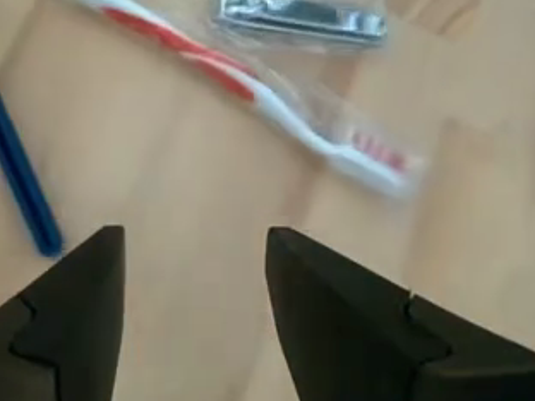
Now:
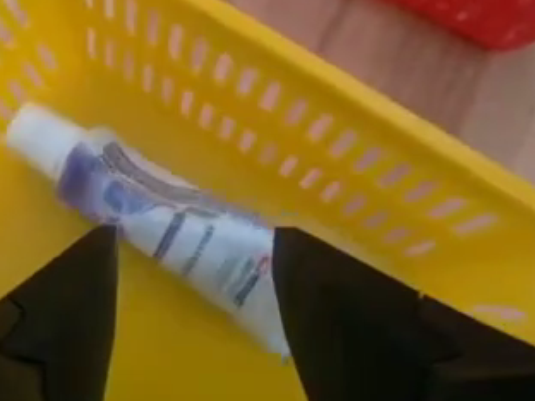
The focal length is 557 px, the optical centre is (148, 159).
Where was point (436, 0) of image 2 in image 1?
out of view
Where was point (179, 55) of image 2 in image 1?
out of view
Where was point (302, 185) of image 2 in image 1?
out of view
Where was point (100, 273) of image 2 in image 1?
on the gripper
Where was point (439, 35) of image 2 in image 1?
out of view
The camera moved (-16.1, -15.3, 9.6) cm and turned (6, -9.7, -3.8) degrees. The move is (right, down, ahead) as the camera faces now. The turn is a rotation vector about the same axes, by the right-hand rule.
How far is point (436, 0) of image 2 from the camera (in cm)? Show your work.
Match in image 1: out of view, so can't triangulate
Estimated depth ≈ 16.9 cm
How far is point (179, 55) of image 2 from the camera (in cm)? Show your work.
Match in image 1: out of view, so can't triangulate
Estimated depth ≈ 14.2 cm
